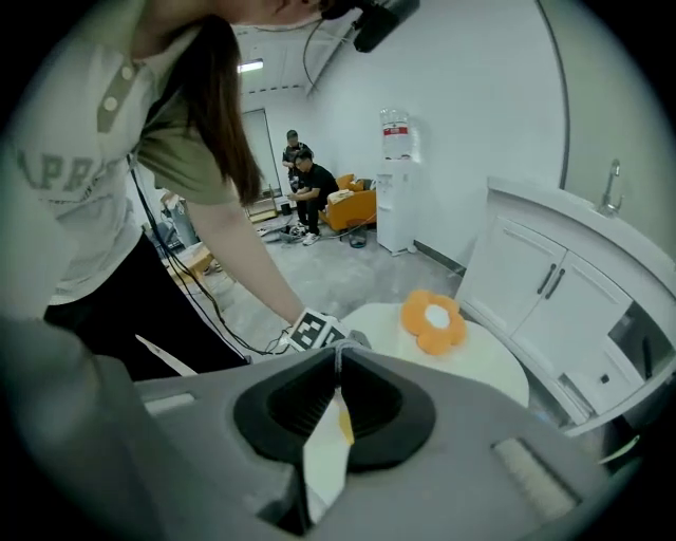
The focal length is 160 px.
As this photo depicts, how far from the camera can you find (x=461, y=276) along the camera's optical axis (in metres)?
1.126

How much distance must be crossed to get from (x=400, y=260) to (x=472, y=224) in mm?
660

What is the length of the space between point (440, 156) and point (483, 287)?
109.0 centimetres

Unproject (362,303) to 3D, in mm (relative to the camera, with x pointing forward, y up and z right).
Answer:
(1061, -218, 174)

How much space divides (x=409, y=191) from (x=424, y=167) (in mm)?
246

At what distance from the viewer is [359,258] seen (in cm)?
147.4

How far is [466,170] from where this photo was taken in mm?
840

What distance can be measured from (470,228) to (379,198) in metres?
0.921

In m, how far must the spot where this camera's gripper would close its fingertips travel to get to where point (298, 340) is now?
0.172

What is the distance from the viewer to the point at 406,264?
1331mm

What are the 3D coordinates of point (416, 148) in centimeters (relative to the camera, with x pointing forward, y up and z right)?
(102.4, 99.8, 64.3)

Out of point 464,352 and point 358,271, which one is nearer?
point 464,352

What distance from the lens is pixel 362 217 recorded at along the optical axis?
5.748 feet

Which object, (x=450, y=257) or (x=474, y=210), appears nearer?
(x=474, y=210)

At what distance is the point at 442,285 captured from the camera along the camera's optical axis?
1.082 metres

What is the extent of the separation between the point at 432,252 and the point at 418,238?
0.641 feet

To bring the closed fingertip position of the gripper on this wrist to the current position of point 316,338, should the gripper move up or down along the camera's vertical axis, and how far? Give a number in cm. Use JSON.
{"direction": "down", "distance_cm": 5.3}

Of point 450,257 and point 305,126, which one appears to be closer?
point 450,257

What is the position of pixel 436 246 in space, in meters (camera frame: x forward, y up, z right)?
(1.368, 0.238, 0.948)

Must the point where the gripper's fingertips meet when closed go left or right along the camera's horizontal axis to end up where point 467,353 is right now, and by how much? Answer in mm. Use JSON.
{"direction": "right", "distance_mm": 538}

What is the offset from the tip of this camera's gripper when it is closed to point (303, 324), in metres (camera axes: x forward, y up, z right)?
(0.159, -0.039, -0.051)

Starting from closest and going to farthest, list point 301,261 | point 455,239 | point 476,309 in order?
point 476,309
point 455,239
point 301,261

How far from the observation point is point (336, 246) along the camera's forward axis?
1687 millimetres

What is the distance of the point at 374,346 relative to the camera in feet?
1.915

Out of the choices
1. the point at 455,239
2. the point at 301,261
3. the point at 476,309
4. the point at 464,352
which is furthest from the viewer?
the point at 301,261

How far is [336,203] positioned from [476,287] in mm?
1450

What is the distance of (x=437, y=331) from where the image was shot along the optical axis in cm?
54.6
